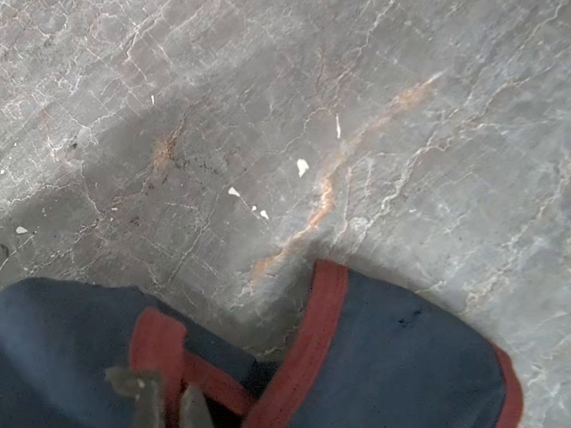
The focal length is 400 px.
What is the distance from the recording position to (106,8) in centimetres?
26.4

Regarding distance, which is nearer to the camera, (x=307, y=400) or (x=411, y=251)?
(x=307, y=400)

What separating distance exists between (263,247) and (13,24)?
9.95 inches

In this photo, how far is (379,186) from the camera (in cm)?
27.4

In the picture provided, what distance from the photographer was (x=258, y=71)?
0.888 feet

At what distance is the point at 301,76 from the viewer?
0.273 metres

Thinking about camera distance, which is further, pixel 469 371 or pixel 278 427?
pixel 469 371

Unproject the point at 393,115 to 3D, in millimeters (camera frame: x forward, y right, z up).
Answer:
(276, 64, 60)

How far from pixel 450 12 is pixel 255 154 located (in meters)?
0.149

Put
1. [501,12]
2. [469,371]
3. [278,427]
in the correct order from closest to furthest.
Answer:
[278,427] → [469,371] → [501,12]

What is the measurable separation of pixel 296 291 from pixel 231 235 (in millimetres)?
53

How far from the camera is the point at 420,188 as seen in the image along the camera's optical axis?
276 mm

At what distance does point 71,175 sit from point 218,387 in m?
0.168

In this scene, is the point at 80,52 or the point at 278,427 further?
the point at 80,52

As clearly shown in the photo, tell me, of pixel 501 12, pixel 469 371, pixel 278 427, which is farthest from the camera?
pixel 501 12

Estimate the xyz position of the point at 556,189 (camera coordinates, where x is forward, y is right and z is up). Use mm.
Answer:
(281, 150, 16)

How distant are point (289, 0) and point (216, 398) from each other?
24.6cm

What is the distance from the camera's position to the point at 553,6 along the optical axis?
285 millimetres

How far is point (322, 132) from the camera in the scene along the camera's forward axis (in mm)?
273

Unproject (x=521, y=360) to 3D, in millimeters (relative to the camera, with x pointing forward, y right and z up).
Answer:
(276, 126, -76)

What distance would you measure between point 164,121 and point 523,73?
0.225 m

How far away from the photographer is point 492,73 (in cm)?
28.1

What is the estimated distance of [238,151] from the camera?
26.8 centimetres
